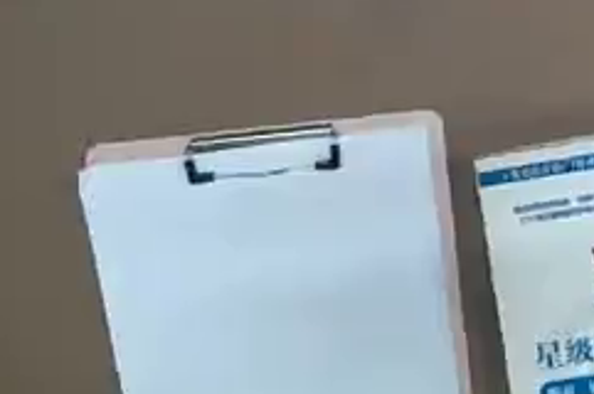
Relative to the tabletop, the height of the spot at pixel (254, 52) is 0.0 centimeters.
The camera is 58.6 centimeters above the tabletop.
